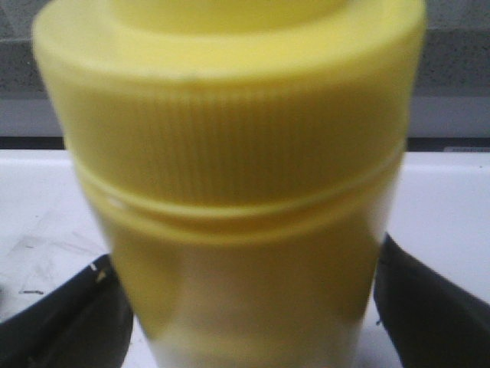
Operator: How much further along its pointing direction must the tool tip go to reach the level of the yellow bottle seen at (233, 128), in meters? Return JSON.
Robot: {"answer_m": 0.015}
